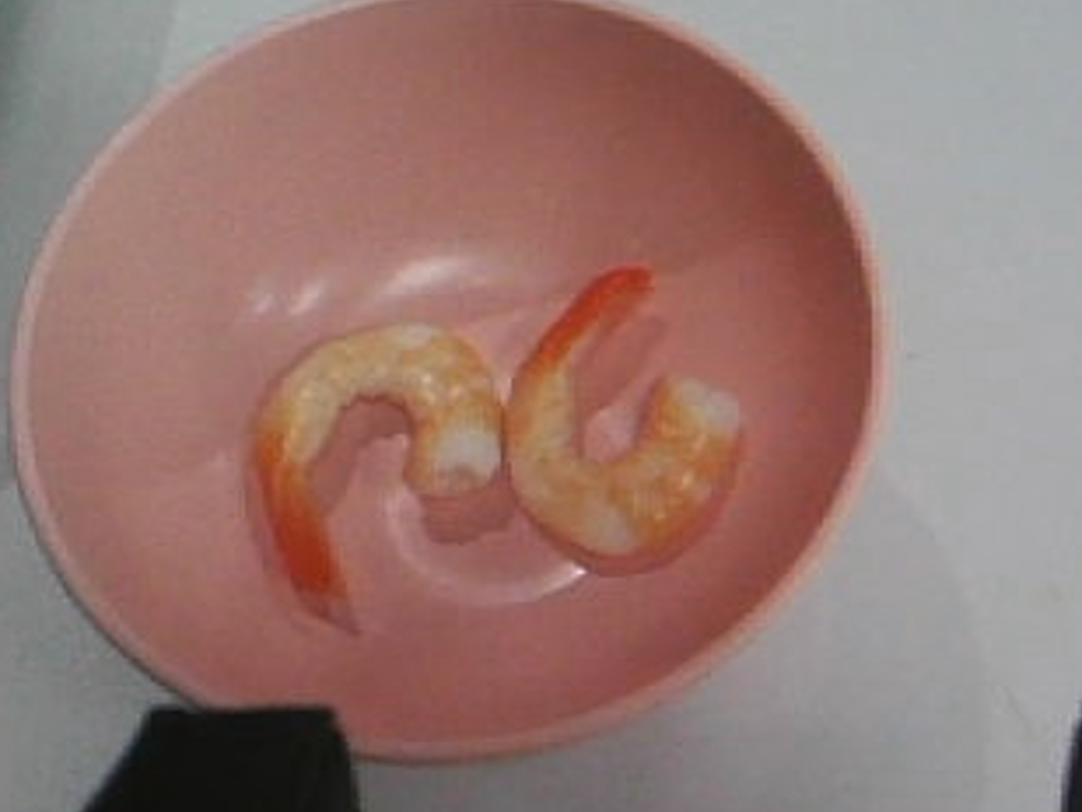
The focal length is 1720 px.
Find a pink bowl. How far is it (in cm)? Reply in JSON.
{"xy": [428, 152], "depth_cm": 31.4}
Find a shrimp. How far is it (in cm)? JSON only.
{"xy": [607, 509], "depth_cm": 30.4}
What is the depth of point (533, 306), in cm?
32.6
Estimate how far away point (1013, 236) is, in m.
0.345
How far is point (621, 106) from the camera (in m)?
0.308
